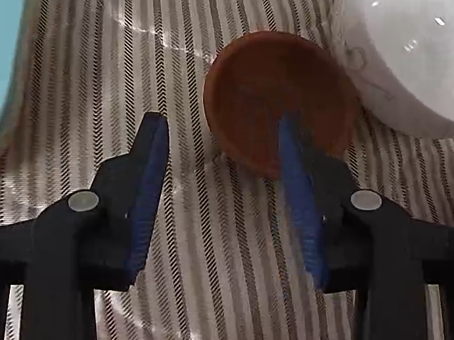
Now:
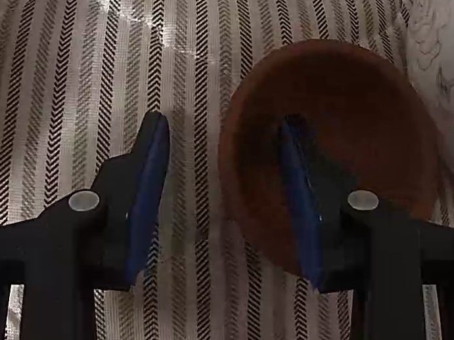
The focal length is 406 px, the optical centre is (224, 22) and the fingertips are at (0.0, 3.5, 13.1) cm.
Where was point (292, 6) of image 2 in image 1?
[249, 12]
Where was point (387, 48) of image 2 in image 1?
[322, 36]
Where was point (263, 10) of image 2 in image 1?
[229, 16]
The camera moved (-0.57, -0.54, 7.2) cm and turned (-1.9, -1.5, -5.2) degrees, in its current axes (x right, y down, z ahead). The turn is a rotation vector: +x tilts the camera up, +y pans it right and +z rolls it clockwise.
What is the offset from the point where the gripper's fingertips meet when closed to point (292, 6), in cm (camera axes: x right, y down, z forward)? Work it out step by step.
Same point in image 1: (249, 12)
Lens distortion: small
With the camera's turn undone = (249, 12) rotated by (1.9, 1.5, 5.2) degrees = (261, 1)
Disparity in x = 261 - 292 = -31 px
Pixels from centre = 261 - 224 = 37 px
Depth = (focal length * move right - pixels from centre * move ahead) / disparity = (406 * (-0.57) - 37 * 7.2) / (-31) = (-231.42 - 266.4) / (-31) = -497.82 / (-31) = 16.1 cm
Right of the camera = (x - centre x) * depth / focal length = (292 - 224) * 16.1 / 406 = 2.7 cm
Down from the camera = (y - centre y) * depth / focal length = (6 - 22) * 16.1 / 406 = -0.6 cm
From the fingertips = (right, down, depth) - fingertips = (2.7, -0.6, 16.1) - (0.0, 3.5, 13.1) = (2.7, -4.1, 3.0) cm
Is that point where the fingertips would close? no
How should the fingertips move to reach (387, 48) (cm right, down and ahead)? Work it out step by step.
Same point in image 1: (322, 36)
Lens distortion: too large to triangulate
Estimated depth ≈ 16.4 cm
Right of the camera ≈ 7.0 cm
Down from the camera ≈ 1.1 cm
From the fingertips = (right, down, depth) - fingertips = (7.0, 1.1, 16.4) - (0.0, 3.5, 13.1) = (7.0, -2.4, 3.3) cm
Is that point where the fingertips would close? no
